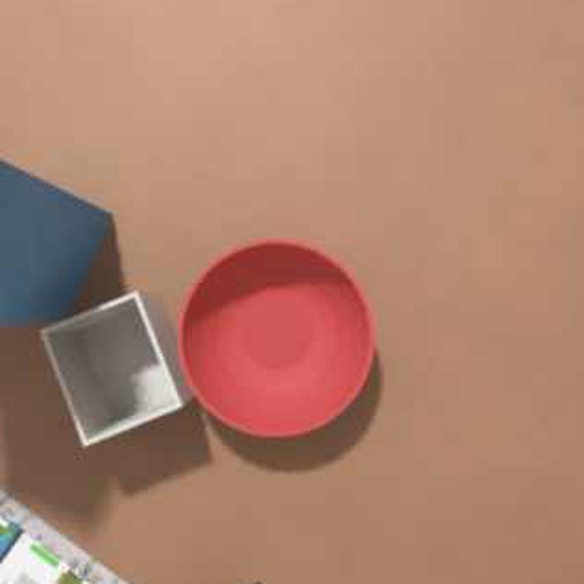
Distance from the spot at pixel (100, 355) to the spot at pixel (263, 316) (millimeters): 119 millimetres
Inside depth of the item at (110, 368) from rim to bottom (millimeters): 62 millimetres
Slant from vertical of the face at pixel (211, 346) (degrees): 43 degrees
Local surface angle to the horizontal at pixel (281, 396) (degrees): 43 degrees
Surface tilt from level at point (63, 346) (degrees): 90 degrees
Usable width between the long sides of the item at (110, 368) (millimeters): 59 millimetres
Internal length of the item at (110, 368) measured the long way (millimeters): 71 millimetres
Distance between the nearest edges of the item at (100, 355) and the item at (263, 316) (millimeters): 4 millimetres
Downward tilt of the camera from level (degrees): 89 degrees
